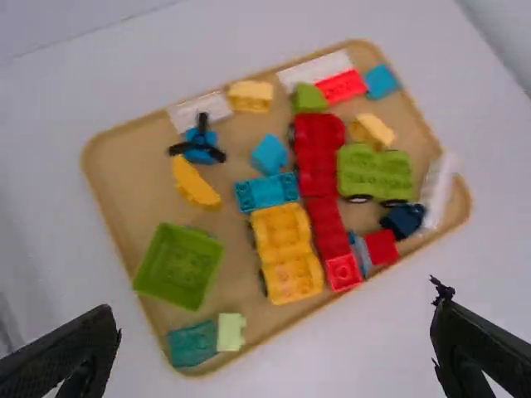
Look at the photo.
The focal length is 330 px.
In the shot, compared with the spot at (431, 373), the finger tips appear higher.
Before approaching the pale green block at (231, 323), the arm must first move 3.8 centimeters left and 15.3 centimeters down.
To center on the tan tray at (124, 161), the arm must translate left.
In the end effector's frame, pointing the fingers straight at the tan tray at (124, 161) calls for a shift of 15.7 centimeters left and 3.9 centimeters down.
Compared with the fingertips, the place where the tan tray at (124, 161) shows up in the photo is higher.
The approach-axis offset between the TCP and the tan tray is 25.6 centimeters.
